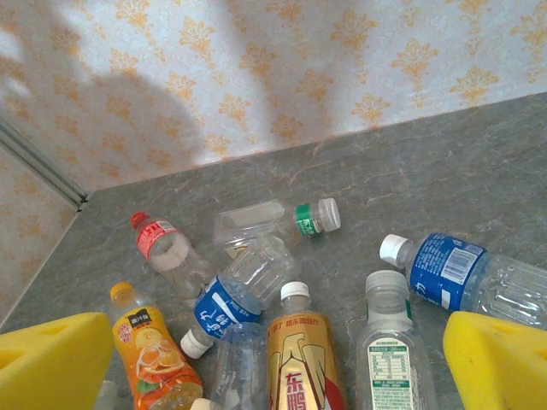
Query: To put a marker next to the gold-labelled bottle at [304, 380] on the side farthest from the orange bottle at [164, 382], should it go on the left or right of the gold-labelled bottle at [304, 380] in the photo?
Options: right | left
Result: right
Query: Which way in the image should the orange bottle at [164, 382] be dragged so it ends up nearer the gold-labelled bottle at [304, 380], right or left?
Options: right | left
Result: right
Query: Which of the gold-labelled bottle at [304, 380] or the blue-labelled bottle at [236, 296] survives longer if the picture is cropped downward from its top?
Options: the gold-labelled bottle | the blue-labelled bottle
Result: the gold-labelled bottle
